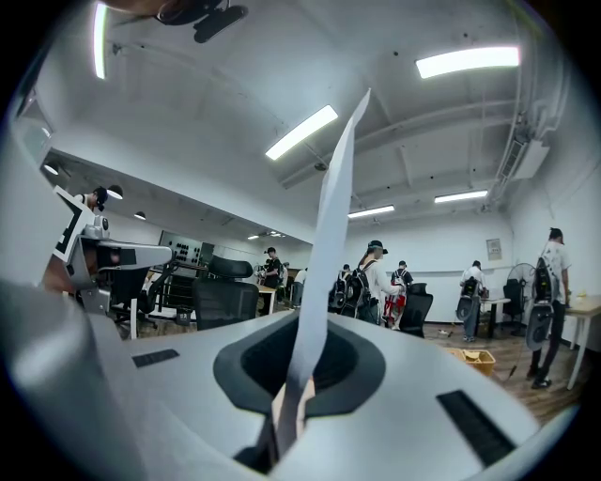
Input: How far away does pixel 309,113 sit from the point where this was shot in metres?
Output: 1.89
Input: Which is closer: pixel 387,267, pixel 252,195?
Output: pixel 252,195
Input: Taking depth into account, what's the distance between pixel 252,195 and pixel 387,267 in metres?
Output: 4.29
